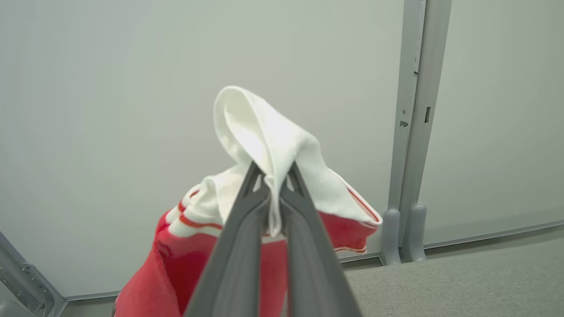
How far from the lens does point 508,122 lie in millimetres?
535

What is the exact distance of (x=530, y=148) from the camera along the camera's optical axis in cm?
57.0

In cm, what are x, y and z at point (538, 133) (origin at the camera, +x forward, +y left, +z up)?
(55.2, -54.5, 5.3)

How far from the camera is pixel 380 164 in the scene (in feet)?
1.867

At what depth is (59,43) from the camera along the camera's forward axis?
15.50 inches

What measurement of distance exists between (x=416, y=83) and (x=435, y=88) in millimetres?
42

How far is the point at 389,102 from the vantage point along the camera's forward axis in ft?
1.630

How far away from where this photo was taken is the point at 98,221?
1.984 ft

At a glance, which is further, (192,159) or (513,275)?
(192,159)

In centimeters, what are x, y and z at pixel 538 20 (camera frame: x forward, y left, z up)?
(43.5, -44.5, 23.9)

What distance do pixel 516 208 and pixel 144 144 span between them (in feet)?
2.936

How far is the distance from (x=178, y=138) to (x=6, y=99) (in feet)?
1.105

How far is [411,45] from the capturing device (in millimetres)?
444

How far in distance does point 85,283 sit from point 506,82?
115.3 centimetres

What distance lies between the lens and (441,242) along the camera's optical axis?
0.712 metres

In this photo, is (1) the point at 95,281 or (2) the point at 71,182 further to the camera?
(1) the point at 95,281

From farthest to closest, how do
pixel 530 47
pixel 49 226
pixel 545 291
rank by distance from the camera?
pixel 49 226 → pixel 530 47 → pixel 545 291

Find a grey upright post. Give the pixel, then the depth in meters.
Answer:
(415, 122), 0.525 meters

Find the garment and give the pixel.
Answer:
(175, 269)
